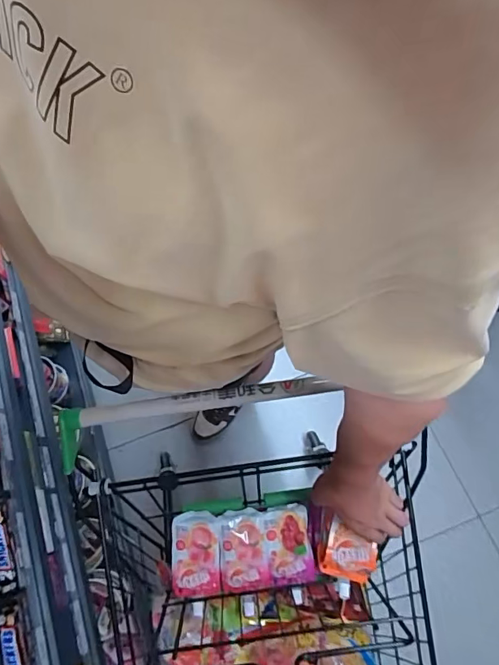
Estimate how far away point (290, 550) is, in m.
0.720
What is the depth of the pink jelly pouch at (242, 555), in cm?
74.4
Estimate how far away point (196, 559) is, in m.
0.729
